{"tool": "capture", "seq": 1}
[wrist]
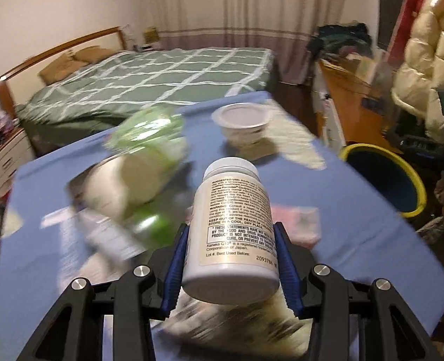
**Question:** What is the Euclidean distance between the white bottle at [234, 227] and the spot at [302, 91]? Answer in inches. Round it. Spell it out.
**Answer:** One hundred seventeen inches

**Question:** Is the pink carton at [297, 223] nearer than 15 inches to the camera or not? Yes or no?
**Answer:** Yes

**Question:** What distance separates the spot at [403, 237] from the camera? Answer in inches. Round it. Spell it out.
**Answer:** Eight inches

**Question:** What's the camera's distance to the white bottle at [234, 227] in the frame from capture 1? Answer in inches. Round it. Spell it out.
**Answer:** Four inches

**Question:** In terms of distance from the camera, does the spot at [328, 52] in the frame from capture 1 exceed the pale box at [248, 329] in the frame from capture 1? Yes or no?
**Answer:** Yes

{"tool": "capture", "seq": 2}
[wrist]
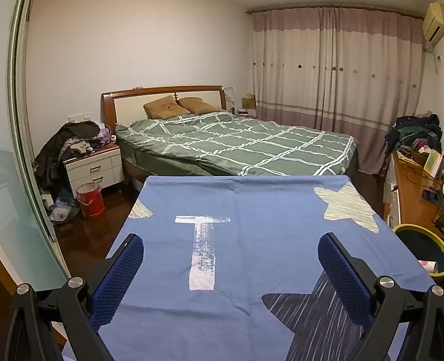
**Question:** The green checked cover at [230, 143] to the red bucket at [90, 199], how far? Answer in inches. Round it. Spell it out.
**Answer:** Fifty-one inches

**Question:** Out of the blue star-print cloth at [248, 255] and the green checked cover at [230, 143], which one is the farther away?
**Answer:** The green checked cover

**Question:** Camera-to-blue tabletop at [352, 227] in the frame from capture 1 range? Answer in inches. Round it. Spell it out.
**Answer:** Nine inches

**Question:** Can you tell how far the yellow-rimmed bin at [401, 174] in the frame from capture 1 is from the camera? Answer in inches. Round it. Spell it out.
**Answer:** Sixteen inches

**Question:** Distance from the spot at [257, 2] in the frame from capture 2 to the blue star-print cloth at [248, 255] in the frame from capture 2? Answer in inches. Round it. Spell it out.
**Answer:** One hundred fifty-two inches

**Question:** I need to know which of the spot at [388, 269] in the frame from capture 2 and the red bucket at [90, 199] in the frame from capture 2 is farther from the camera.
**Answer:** The red bucket at [90, 199] in the frame from capture 2

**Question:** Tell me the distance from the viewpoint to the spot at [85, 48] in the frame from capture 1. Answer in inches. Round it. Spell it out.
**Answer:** Seventy inches

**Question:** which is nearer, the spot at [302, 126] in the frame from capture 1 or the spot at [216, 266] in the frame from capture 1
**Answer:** The spot at [216, 266] in the frame from capture 1

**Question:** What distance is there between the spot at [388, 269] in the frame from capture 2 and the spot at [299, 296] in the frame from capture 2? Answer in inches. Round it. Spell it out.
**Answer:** Eight inches

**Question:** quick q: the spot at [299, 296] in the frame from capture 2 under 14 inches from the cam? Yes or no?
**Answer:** Yes

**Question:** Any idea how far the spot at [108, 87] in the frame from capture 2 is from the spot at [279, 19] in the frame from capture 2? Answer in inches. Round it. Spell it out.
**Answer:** One hundred twelve inches

